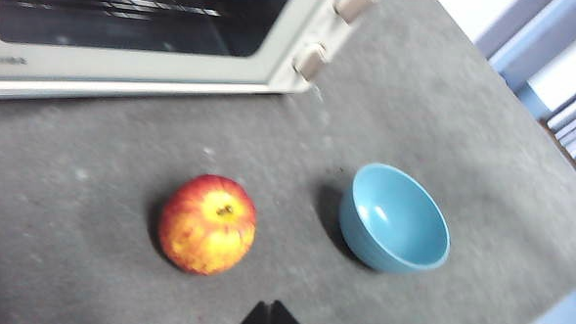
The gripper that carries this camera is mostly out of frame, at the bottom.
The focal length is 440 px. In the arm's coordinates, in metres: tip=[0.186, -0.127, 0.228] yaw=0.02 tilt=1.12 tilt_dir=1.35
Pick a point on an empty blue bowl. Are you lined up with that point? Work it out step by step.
Empty blue bowl: pixel (395, 217)
Spot straight below the gripper: below the picture
Error right in the picture ≈ 0.248 m
Error up in the picture ≈ 0.259 m
Picture right, in the arm's axes = (cos(yaw), sin(yaw)) = (cos(0.02), sin(0.02)) = (1.000, 0.020)
Picture up, in the arm's axes = (-sin(yaw), cos(yaw)) = (-0.020, 1.000)
Move = error right × picture right + error up × picture up = 0.248 × (1.000, 0.020) + 0.259 × (-0.020, 1.000) = (0.243, 0.264) m
Target = tip + move = (0.186, -0.127) + (0.243, 0.264) = (0.429, 0.137) m
Length of the move = √(0.243² + 0.264²) = 0.359 m
Lined up (within 0.02 m)? 0.359 ≥ 0.02, so no
